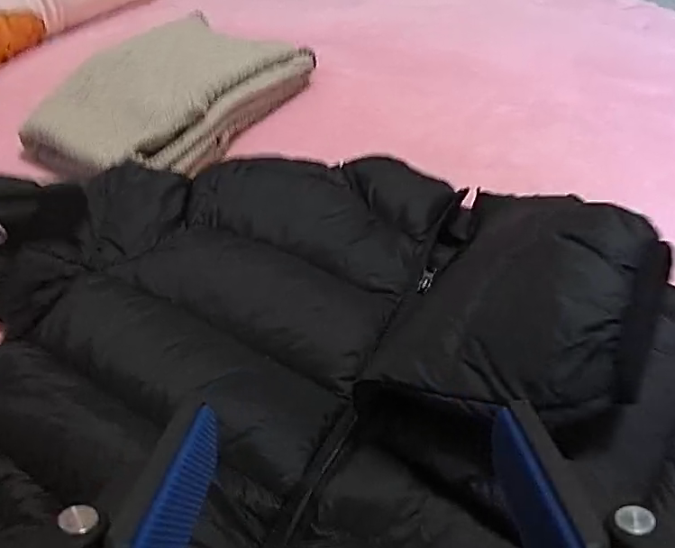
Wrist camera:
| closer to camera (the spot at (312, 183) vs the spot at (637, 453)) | The spot at (637, 453) |
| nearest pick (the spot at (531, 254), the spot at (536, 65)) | The spot at (531, 254) |
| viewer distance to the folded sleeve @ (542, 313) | 0.235 meters |
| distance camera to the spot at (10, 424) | 0.281 meters |
